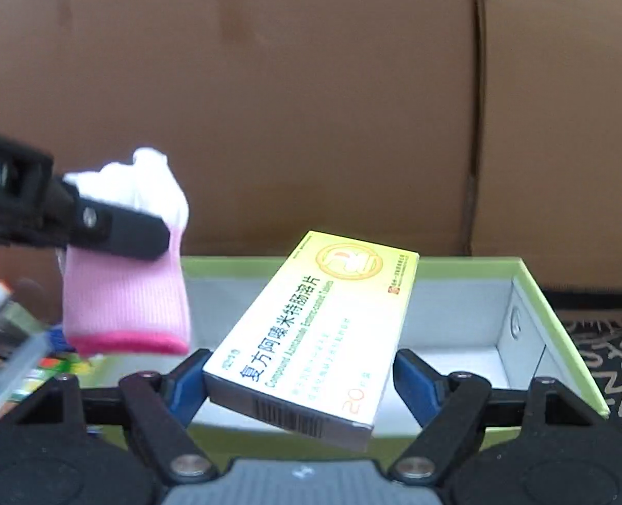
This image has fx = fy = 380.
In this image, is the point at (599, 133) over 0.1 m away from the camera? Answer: yes
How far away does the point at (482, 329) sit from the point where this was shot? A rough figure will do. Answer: 0.27 m
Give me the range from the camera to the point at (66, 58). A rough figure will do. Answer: 0.23 m
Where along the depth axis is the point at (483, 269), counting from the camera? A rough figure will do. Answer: 0.25 m
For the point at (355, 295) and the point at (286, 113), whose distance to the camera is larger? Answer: the point at (286, 113)
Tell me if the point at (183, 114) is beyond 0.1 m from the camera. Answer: yes
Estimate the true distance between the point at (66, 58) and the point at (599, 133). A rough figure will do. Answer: 0.44 m
